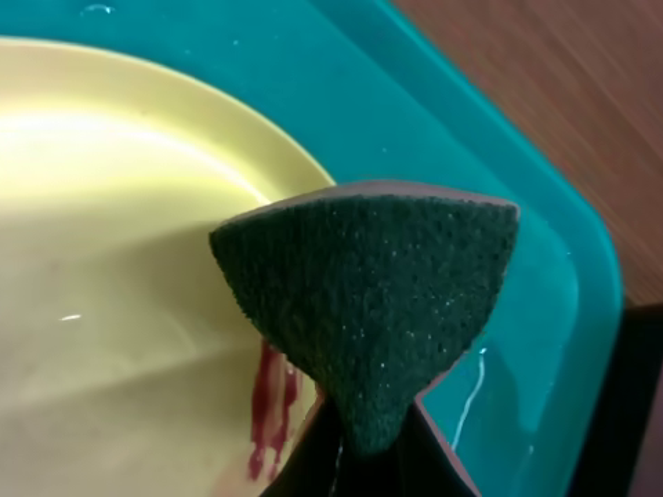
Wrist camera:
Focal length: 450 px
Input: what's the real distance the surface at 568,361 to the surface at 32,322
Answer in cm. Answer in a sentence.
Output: I'd say 20.9 centimeters.
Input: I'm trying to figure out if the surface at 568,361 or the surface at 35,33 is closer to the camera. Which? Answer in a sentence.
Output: The surface at 35,33 is closest.
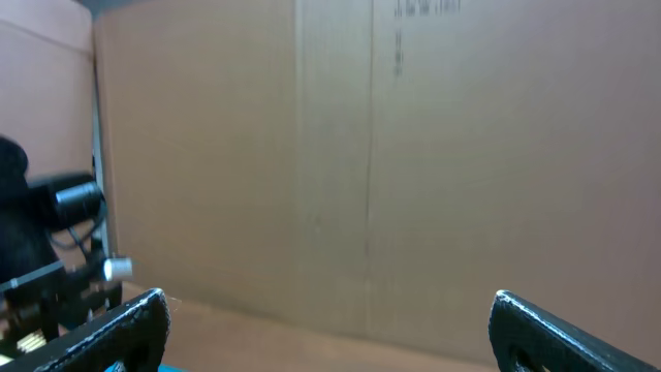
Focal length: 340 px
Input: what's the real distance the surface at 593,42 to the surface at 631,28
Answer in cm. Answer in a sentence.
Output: I'd say 4.4 centimeters.
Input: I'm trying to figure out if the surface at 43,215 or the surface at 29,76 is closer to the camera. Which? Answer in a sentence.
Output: The surface at 43,215 is closest.
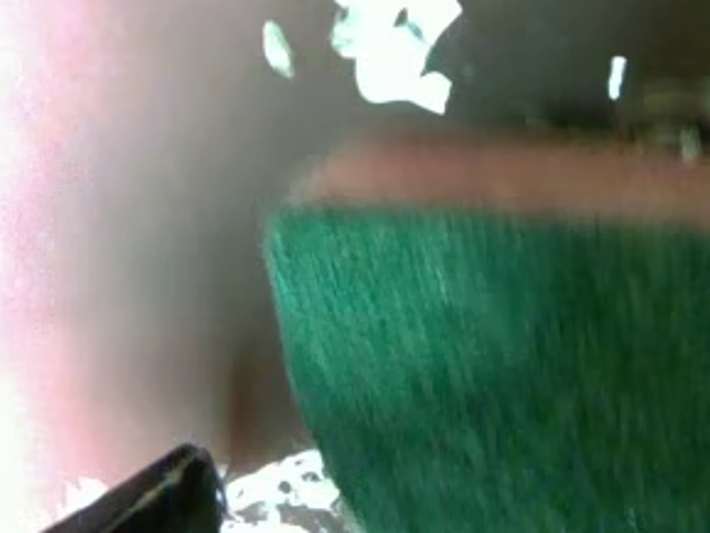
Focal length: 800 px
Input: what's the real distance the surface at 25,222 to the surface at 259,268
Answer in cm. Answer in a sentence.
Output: I'd say 2.9 centimeters.
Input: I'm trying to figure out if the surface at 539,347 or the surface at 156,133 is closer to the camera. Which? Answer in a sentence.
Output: The surface at 539,347 is closest.
